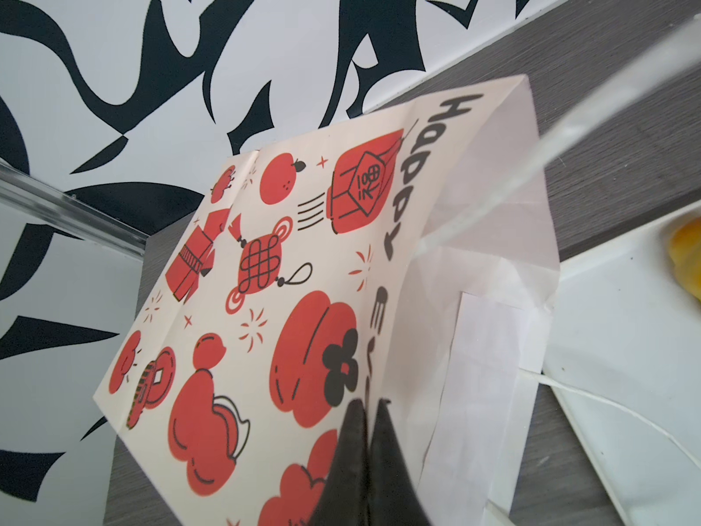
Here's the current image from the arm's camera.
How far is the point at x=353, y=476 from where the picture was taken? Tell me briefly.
Somewhere near 6.5 centimeters.
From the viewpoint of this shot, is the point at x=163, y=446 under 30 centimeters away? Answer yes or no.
yes
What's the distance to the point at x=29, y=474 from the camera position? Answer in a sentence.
It's roughly 34.8 centimeters from the lens.
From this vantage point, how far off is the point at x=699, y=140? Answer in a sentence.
The camera is 21.3 centimeters from the point at x=699, y=140.
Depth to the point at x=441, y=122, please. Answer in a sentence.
Its depth is about 9.6 centimeters.
